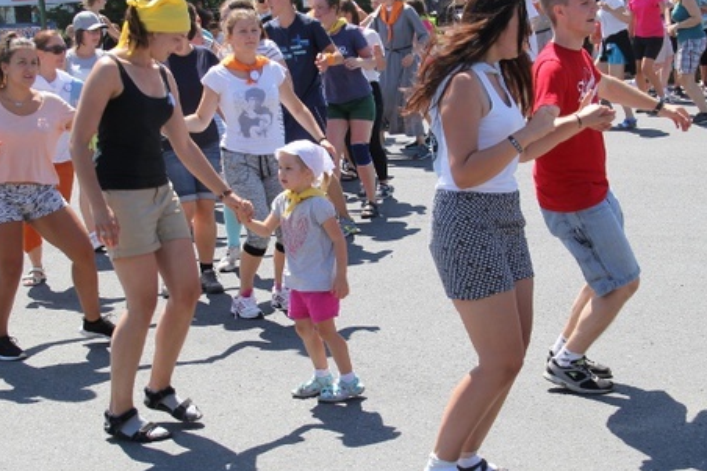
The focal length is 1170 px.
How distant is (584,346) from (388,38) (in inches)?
298

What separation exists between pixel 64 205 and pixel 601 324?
311 cm

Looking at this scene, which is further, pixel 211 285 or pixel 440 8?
pixel 440 8

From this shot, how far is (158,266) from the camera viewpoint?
5273 mm

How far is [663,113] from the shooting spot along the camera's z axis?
5.14 m

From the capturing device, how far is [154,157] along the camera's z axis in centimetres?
522

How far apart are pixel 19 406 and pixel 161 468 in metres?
1.26

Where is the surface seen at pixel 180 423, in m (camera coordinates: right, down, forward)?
(-0.81, 0.88, 5.49)

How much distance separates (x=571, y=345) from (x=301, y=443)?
1.38m

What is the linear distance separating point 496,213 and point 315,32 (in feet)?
15.9

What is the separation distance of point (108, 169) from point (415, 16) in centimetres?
772

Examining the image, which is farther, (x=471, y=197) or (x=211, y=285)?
(x=211, y=285)

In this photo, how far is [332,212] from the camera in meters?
5.65

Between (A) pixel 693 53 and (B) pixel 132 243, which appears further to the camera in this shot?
(A) pixel 693 53

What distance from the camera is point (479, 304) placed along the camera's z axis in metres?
4.26

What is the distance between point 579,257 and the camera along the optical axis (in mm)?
5434

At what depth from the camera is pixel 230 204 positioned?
5.46 metres

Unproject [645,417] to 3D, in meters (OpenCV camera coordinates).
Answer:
(1.32, 0.82, 5.26)

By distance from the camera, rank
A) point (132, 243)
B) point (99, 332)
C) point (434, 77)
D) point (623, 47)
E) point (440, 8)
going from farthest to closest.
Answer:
point (440, 8) > point (623, 47) > point (99, 332) > point (132, 243) > point (434, 77)

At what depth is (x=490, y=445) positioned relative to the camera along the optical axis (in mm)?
5006

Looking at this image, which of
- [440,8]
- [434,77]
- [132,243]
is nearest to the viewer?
[434,77]

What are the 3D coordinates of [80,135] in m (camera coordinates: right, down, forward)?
(-1.15, -0.42, 4.94)

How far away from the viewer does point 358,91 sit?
9803 mm
